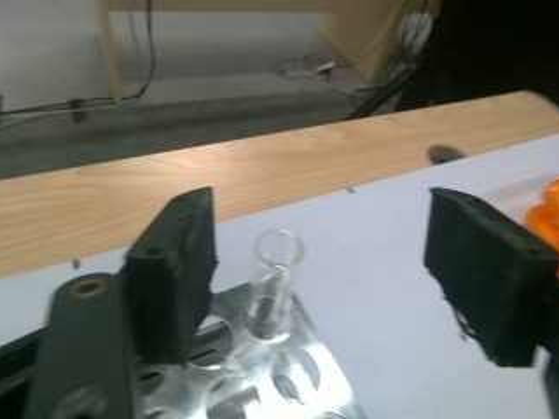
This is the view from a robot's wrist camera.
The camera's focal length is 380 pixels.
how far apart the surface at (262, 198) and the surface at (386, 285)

~12.0 centimeters

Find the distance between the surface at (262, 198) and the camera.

~31.1 centimeters

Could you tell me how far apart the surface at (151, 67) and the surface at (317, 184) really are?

~150.7 centimeters

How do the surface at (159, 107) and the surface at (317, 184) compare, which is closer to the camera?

The surface at (317, 184)

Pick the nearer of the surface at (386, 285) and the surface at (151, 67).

The surface at (386, 285)

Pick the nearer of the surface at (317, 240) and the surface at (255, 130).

The surface at (317, 240)

